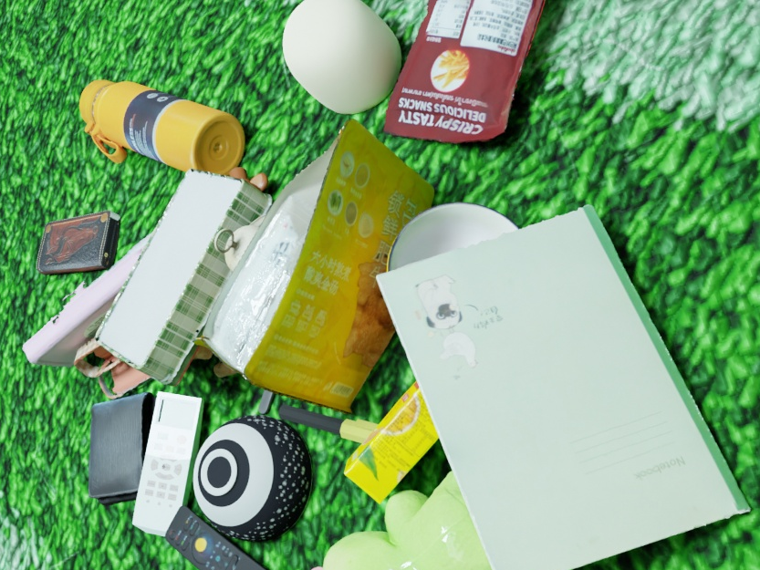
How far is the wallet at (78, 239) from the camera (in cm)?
104.4
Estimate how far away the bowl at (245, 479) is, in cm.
78.8
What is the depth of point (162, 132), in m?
0.926
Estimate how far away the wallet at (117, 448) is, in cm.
91.6
